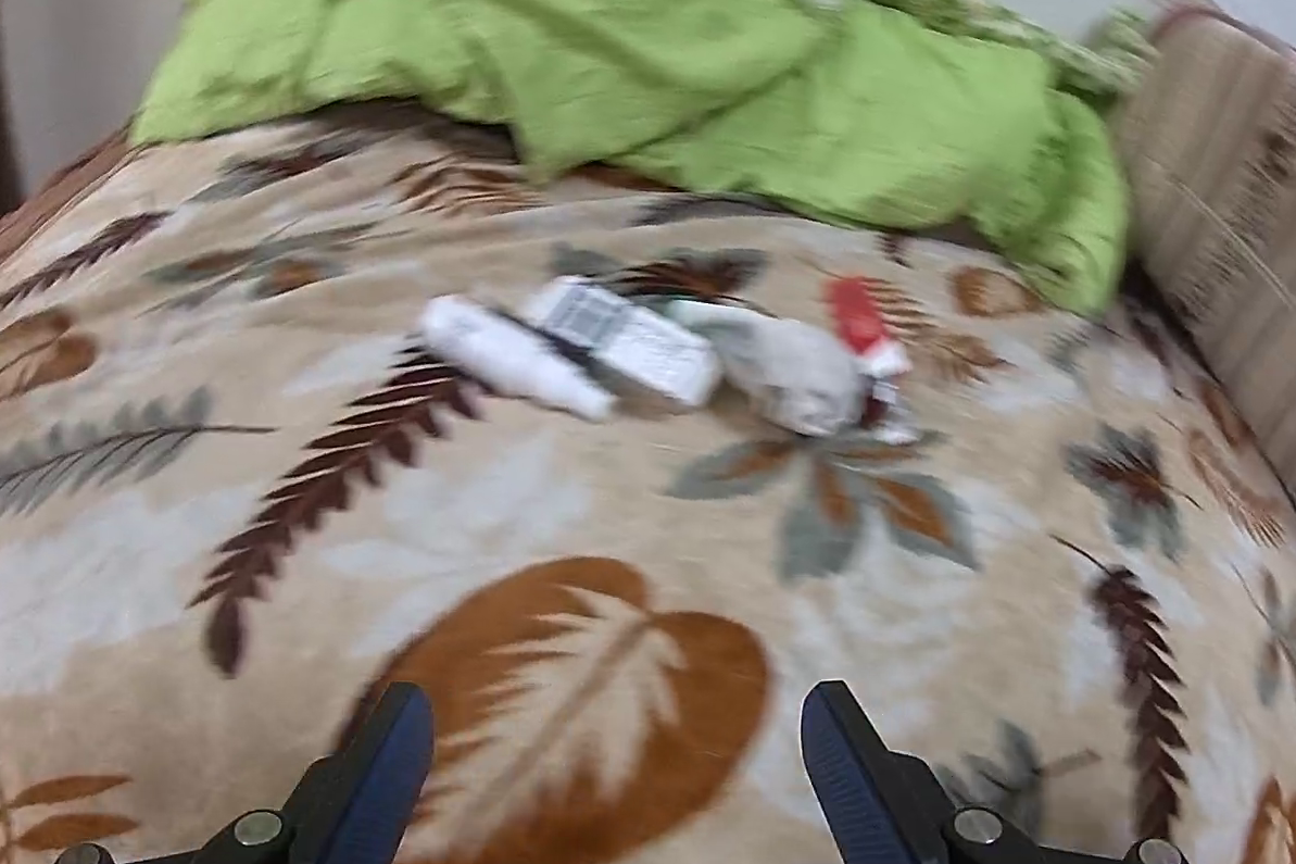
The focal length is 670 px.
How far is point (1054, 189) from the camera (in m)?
0.588
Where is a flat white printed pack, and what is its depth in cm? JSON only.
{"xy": [623, 338], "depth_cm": 30.8}
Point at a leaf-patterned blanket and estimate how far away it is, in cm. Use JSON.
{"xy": [579, 664], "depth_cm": 22.0}
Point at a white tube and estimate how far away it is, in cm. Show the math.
Location: (503, 360)
Edges: (497, 394), (535, 333)
Apparent size = √((535 − 497)² + (394 − 333)²) = 72 px
Real size ≈ 3.4 cm
Depth = focal length × real size ÷ apparent size = 670 × 3.4 ÷ 72 = 31.6 cm
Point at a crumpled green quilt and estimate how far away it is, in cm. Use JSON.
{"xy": [623, 34], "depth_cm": 44.3}
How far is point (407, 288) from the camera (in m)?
0.356
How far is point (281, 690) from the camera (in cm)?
19.0
